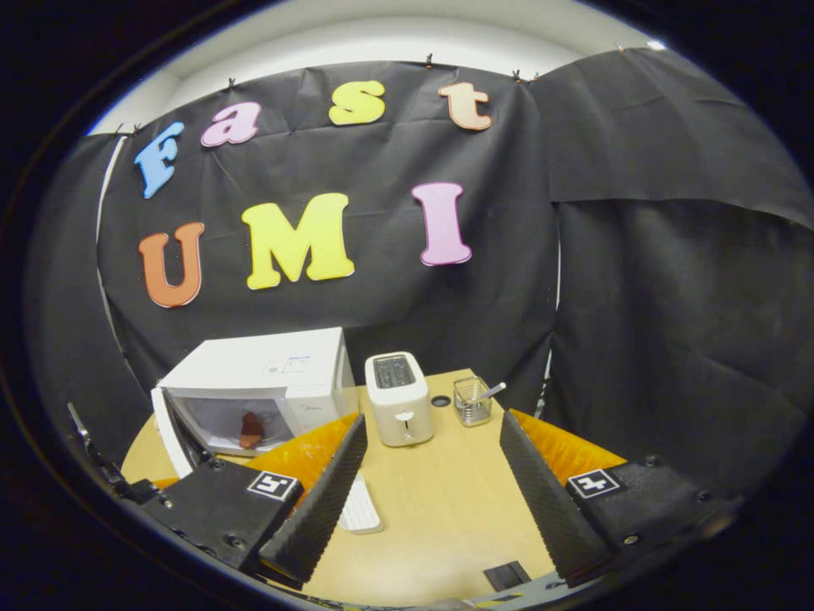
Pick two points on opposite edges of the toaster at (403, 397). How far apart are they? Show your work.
Actual size ≈ 11.9 cm
Endpoints: (370, 404), (428, 393)
Apparent size = √((428 - 370)² + (404 - 393)²) = 59 px
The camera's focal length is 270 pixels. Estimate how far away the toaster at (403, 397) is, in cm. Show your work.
Distance = focal length · actual size / apparent size = 270 · 11.9 / 59 = 54.5 cm
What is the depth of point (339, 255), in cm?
80.8
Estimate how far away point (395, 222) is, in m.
0.816
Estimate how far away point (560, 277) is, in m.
0.934
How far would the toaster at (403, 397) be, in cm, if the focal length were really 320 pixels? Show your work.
Distance = focal length · actual size / apparent size = 320 · 11.9 / 59 = 64.5 cm
